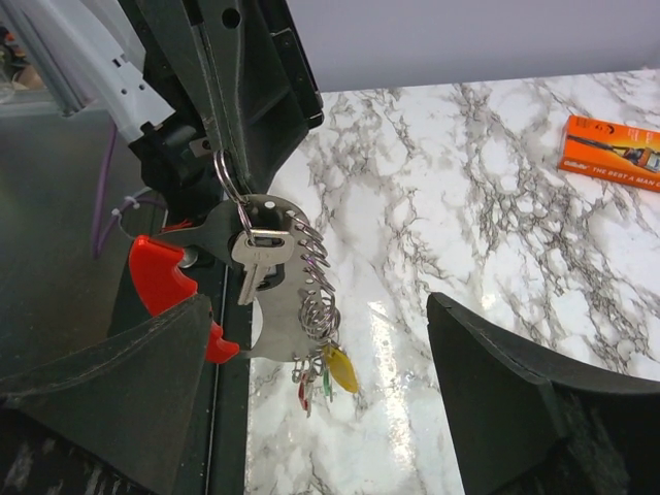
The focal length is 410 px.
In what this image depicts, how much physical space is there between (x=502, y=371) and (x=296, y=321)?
0.437 feet

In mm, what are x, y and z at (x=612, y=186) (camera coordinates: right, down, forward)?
(387, -88, 554)

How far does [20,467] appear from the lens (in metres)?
0.061

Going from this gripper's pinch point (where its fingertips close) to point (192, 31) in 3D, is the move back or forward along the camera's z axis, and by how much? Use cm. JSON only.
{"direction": "forward", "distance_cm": 2.0}

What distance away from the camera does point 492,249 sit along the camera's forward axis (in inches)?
19.70

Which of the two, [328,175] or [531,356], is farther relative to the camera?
[328,175]

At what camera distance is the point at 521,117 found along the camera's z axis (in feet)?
2.130

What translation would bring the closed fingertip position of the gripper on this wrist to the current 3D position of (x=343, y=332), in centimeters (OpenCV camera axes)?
(1.8, 7.1, 29.5)

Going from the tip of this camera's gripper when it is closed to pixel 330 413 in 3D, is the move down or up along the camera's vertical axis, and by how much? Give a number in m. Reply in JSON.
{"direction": "down", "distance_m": 0.140}

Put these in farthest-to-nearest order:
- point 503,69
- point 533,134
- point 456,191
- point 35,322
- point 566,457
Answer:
point 503,69, point 533,134, point 456,191, point 35,322, point 566,457

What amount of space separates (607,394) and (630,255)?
54.6 cm

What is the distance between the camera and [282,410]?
0.398 m

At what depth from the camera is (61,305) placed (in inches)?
18.65

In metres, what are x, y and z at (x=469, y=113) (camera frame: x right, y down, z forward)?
(0.224, -0.222, 0.658)

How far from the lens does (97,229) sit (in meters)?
0.539

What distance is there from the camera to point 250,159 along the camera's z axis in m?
0.160

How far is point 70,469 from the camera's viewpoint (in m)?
0.070

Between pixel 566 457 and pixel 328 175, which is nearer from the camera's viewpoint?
pixel 566 457

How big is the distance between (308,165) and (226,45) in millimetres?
436

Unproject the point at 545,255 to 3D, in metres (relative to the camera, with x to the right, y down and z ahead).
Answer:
(0.260, 0.007, 0.492)

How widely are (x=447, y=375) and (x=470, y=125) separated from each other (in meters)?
0.599

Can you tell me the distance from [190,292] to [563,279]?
0.439 metres

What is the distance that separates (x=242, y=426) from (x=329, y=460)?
9.0cm

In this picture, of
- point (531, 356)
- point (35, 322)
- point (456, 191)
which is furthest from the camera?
point (456, 191)

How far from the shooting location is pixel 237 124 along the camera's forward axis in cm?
16.1

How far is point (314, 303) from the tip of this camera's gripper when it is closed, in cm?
4.6
